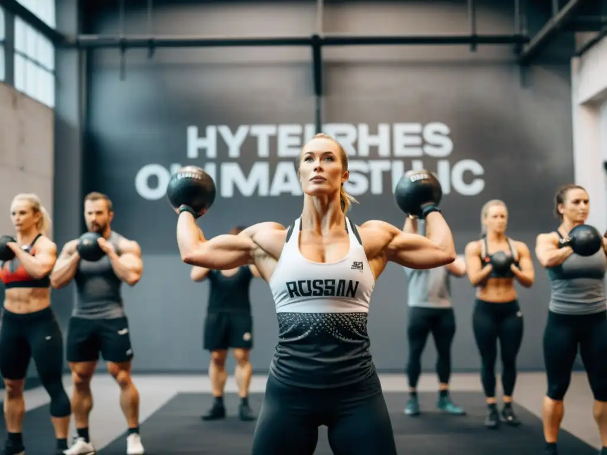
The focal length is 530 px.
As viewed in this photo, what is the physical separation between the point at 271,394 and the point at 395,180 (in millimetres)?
4834

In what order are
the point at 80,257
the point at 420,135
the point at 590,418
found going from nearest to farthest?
the point at 80,257
the point at 590,418
the point at 420,135

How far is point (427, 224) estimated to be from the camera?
187cm

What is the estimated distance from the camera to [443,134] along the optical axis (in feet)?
20.4

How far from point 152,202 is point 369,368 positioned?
5.08 m

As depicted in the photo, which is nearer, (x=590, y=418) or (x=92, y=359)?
(x=92, y=359)

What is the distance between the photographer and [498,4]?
20.7 feet

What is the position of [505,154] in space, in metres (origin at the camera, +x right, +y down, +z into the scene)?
(2.35, -0.85, 6.20)

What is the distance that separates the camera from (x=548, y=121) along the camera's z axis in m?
6.22

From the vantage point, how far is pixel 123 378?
10.7ft

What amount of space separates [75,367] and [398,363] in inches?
151

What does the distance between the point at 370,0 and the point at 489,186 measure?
2.61m

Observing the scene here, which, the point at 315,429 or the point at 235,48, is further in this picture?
the point at 235,48

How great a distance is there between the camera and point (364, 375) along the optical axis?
1.60 meters

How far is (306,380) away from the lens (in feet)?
5.11

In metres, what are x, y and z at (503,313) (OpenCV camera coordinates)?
(1.48, 0.64, 3.93)

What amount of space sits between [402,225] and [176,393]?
10.1ft

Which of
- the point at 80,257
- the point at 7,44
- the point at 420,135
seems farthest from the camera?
the point at 420,135

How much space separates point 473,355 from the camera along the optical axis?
6035 mm

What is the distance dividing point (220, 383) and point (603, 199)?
456cm

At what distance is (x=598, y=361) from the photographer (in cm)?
288

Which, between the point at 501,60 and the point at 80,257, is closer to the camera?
the point at 80,257

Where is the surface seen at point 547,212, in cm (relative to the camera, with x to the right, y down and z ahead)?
(281, -17, 613)
